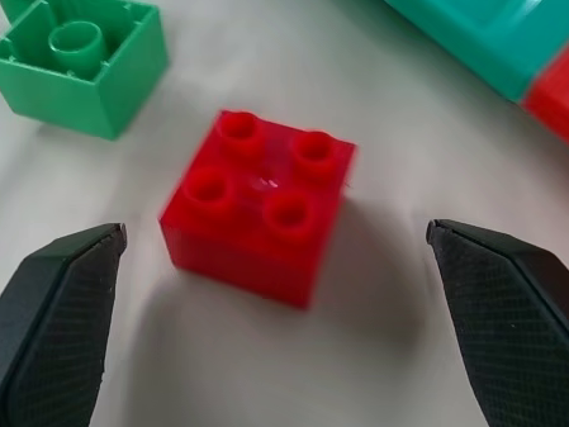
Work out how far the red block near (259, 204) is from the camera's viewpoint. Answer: About 0.096 metres
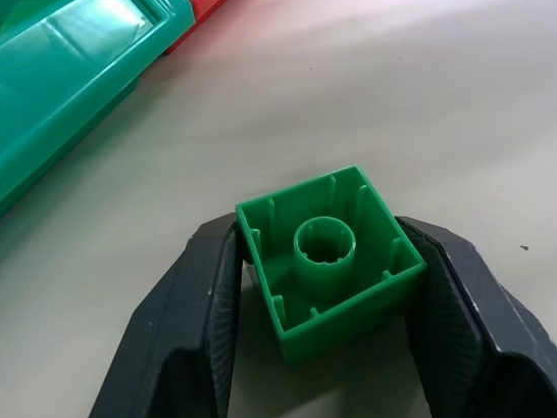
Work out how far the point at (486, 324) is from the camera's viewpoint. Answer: About 0.061 metres
